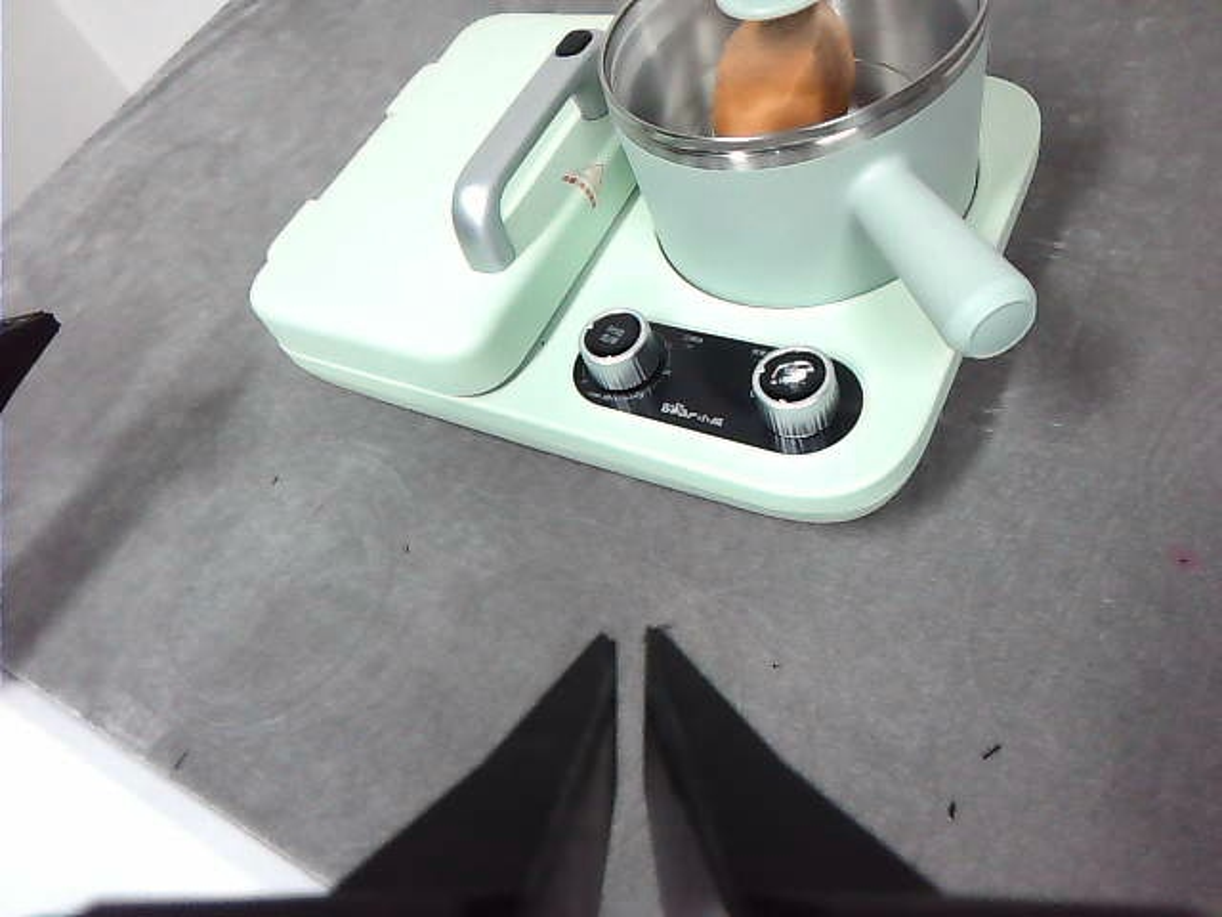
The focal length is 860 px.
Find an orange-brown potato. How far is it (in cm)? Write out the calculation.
Location: (787, 75)
Edge pixels: (716, 85), (852, 55)
Size in pixels = sqrt((852 - 716)^2 + (85 - 55)^2) = 139 px
True size ≈ 5.8 cm
Depth = focal length * true size / size in pixels = 860 * 5.8 / 139 = 35.9 cm
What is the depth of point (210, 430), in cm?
54.2
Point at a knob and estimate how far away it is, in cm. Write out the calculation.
Location: (795, 383)
Edge pixels: (787, 348), (806, 435)
Size in pixels = sqrt((806 - 787)^2 + (435 - 348)^2) = 89 px
True size ≈ 3.7 cm
Depth = focal length * true size / size in pixels = 860 * 3.7 / 89 = 35.8 cm
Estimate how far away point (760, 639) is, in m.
0.366
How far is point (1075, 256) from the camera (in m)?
0.426
